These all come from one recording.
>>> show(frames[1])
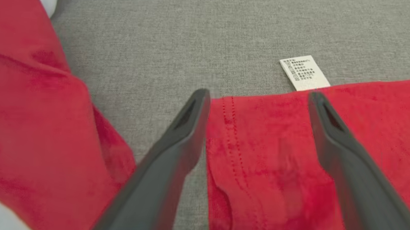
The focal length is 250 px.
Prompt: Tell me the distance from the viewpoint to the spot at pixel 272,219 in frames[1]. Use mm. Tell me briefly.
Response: About 121 millimetres from the camera.

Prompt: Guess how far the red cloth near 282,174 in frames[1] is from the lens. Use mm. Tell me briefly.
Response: It's roughly 130 millimetres from the lens.

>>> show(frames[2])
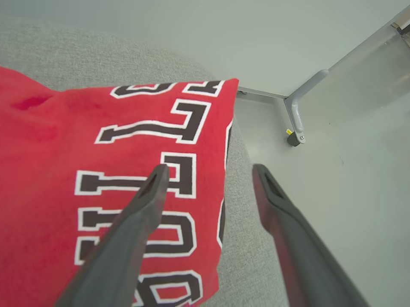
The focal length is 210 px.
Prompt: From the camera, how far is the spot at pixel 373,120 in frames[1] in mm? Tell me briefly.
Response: About 136 millimetres from the camera.

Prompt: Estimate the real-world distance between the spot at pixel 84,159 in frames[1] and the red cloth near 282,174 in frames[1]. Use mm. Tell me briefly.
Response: 94 millimetres or so.

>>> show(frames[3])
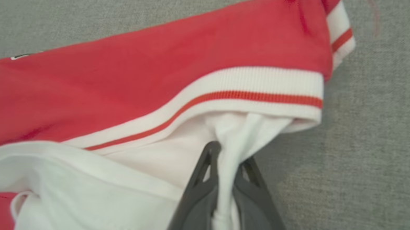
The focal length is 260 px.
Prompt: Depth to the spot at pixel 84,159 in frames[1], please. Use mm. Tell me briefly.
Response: I'd say 119 millimetres.

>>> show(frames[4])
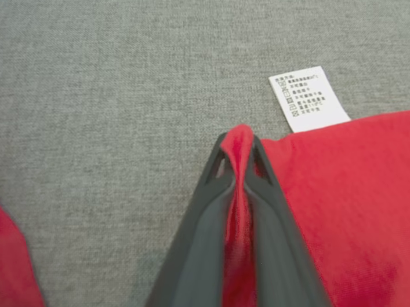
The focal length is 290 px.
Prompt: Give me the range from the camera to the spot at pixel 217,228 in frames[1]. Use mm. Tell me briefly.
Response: I'd say 126 millimetres.

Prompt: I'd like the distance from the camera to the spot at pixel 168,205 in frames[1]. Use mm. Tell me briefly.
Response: Depth: 73 millimetres.

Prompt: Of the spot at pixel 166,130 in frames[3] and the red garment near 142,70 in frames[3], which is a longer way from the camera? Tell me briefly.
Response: The red garment near 142,70 in frames[3] is the more distant one.

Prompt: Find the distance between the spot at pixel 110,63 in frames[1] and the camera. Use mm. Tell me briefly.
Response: Looks like 177 millimetres.

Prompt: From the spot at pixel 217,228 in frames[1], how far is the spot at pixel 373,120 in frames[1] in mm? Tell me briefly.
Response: It's about 109 millimetres.

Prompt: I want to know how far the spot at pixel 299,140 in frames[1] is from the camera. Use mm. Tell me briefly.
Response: The depth is 135 millimetres.

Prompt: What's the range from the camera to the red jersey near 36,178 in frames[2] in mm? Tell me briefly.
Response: The red jersey near 36,178 in frames[2] sits about 101 millimetres away.

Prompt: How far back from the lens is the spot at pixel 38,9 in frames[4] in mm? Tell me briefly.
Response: Roughly 144 millimetres.

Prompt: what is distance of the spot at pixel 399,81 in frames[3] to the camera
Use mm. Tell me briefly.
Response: Depth: 112 millimetres.

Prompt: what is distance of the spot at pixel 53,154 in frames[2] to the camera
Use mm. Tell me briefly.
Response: Roughly 111 millimetres.

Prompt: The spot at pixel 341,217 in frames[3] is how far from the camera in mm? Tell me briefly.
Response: It's 103 millimetres away.

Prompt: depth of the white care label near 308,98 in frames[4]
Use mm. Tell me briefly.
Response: I'd estimate 115 millimetres.

